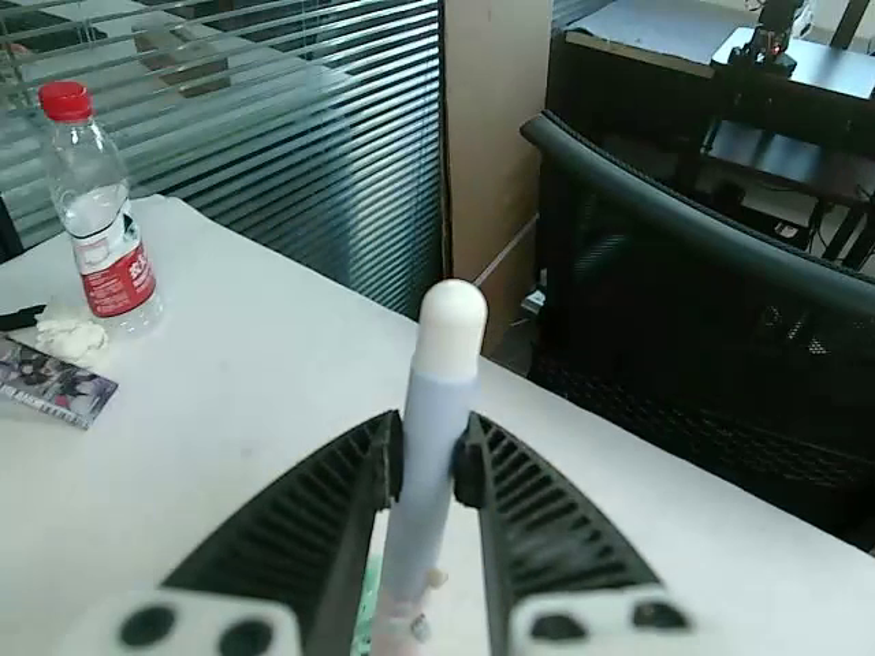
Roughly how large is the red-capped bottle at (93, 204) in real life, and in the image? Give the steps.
Physical span ~ 20.9 cm
Edges: (60, 83), (129, 331)
Span in pixels = sqrt((129 - 60)**2 + (331 - 83)**2) = 257 px
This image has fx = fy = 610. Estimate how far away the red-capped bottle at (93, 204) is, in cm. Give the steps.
Depth = focal length * physical span / span in pixels = 610 * 20.9 / 257 = 49.6 cm
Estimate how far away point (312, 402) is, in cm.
53.0
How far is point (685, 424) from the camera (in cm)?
70.2
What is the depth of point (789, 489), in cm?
69.7
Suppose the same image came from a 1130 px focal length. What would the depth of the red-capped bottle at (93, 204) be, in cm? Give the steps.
Depth = focal length * physical span / span in pixels = 1130 * 20.9 / 257 = 91.9 cm
